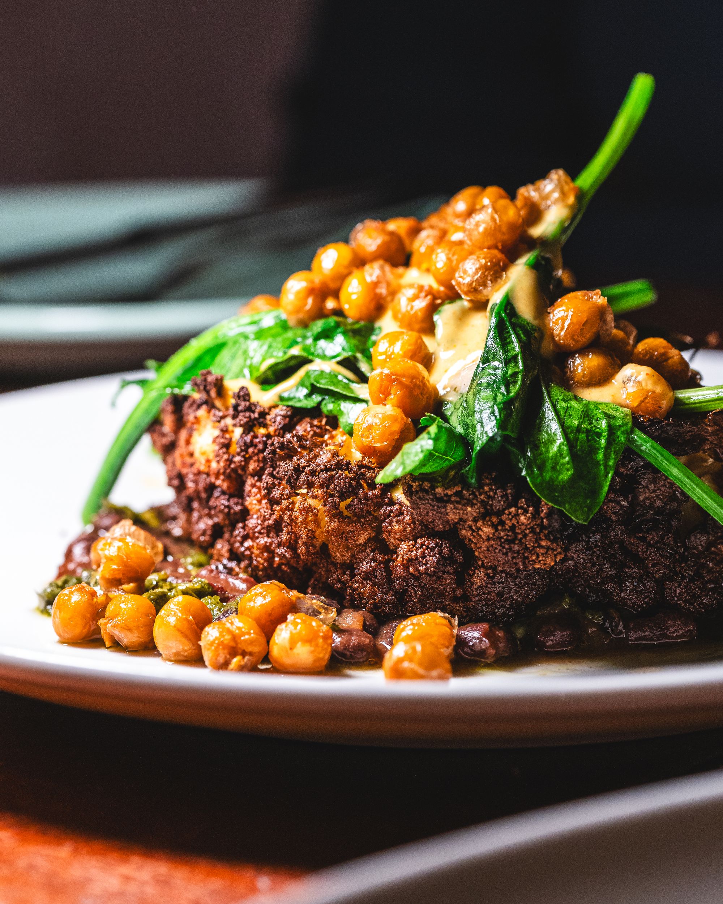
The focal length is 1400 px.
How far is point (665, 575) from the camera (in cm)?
23.0
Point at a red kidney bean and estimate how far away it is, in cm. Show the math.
Location: (662, 628)
Opposite edges: (627, 632), (696, 626)
Size in pixels = √((696 - 627)² + (632 - 626)²) = 69 px
Real size ≈ 1.1 cm
Depth = focal length · real size / size in pixels = 1400 · 1.1 / 69 = 22.3 cm
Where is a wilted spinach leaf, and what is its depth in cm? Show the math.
Location: (497, 384)
Opposite edges: (470, 482), (508, 292)
Size in pixels = √((508 - 470)² + (482 - 292)²) = 194 px
Real size ≈ 3.1 cm
Depth = focal length · real size / size in pixels = 1400 · 3.1 / 194 = 22.4 cm
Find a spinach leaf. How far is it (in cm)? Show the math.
Location: (234, 359)
Opposite edges: (85, 503), (369, 324)
Size in pixels = √((369 - 85)² + (503 - 324)²) = 336 px
Real size ≈ 6.4 cm
Depth = focal length · real size / size in pixels = 1400 · 6.4 / 336 = 26.7 cm
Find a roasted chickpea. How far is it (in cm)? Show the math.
Location: (125, 556)
Opposite edges: (100, 588), (147, 532)
Size in pixels = √((147 - 100)² + (588 - 532)²) = 73 px
Real size ≈ 1.3 cm
Depth = focal length · real size / size in pixels = 1400 · 1.3 / 73 = 24.9 cm
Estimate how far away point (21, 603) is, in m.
0.256
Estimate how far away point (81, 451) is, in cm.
34.0
